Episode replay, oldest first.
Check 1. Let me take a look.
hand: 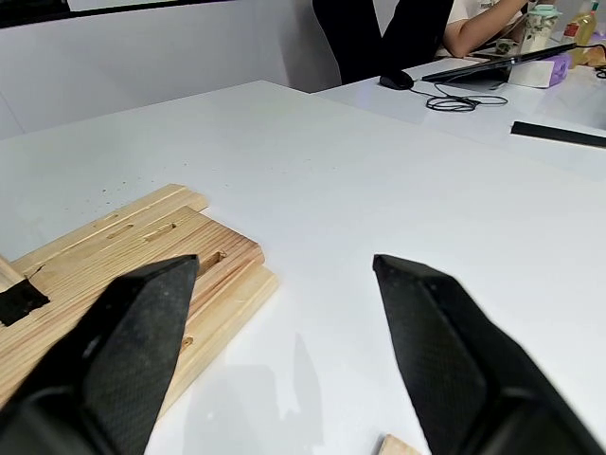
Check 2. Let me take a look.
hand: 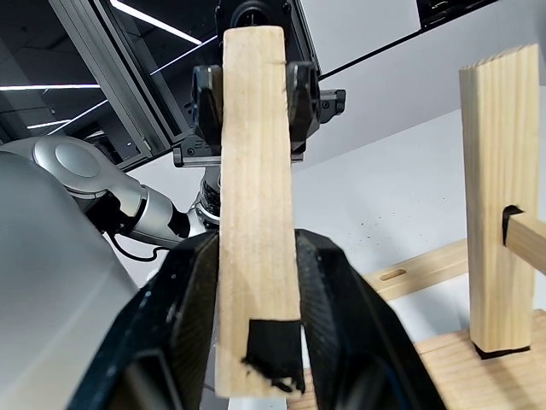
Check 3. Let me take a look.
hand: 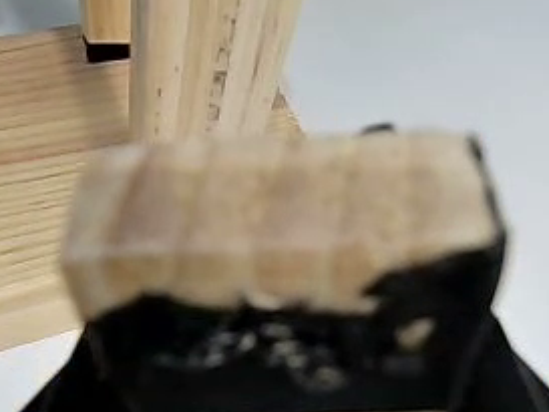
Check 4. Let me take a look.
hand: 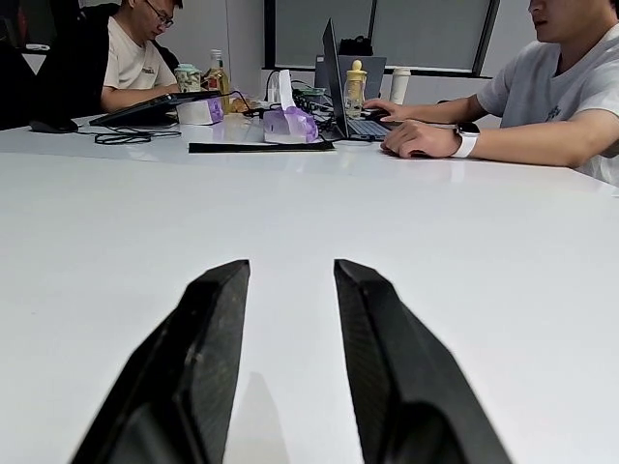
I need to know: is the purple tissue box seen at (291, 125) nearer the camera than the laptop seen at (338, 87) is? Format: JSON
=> {"result": true}
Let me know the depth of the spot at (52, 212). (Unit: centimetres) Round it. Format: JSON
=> {"result_cm": 29}
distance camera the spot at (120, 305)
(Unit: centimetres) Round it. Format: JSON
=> {"result_cm": 18}
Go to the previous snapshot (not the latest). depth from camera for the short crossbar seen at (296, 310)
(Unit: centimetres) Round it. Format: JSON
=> {"result_cm": 6}
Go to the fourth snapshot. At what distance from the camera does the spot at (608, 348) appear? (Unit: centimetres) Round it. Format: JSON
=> {"result_cm": 16}
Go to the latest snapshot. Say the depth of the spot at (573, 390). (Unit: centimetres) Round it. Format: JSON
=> {"result_cm": 14}
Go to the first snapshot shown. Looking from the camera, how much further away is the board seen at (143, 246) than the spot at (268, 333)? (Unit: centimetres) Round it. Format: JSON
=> {"result_cm": 5}
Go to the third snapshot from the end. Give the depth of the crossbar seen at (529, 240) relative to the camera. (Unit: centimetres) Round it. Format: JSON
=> {"result_cm": 15}
